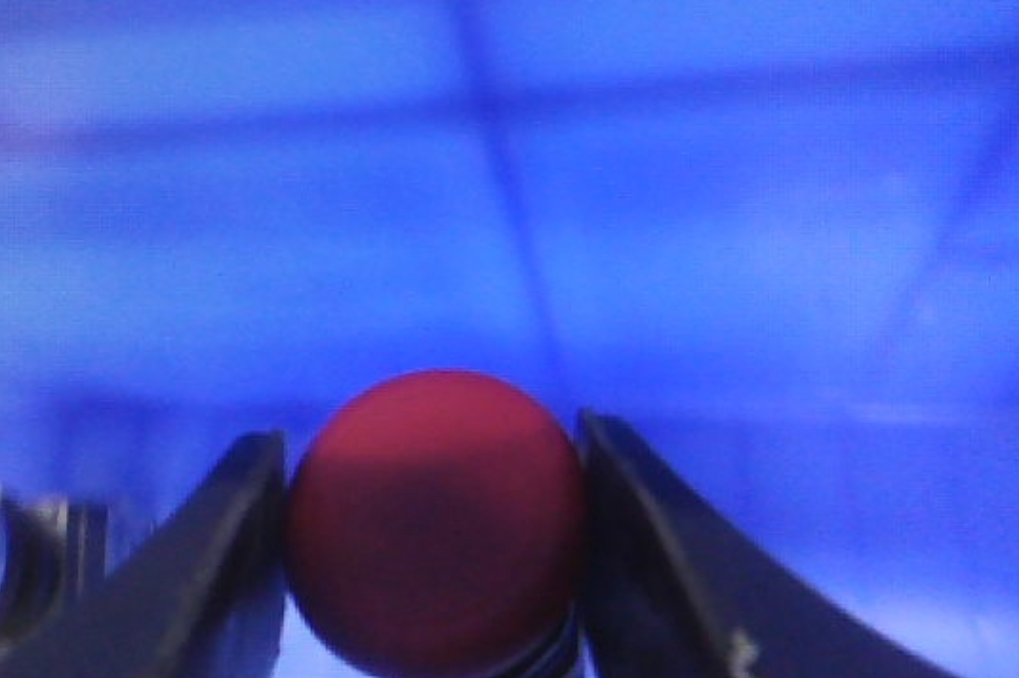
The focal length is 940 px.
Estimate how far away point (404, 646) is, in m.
0.10
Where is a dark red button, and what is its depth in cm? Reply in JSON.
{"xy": [437, 518], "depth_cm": 10.0}
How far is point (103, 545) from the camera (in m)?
0.21
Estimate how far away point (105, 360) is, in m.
0.22
